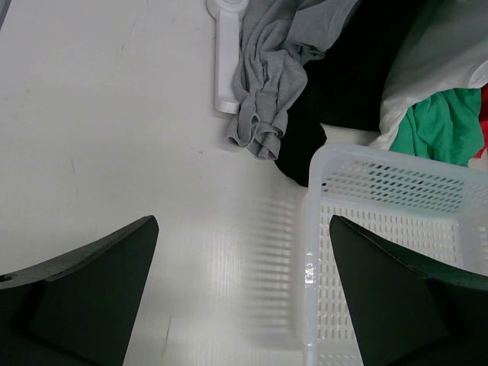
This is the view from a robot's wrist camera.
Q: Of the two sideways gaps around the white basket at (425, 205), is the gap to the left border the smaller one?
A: no
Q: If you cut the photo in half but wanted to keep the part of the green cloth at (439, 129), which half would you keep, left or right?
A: right
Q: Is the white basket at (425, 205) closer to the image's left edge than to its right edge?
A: no
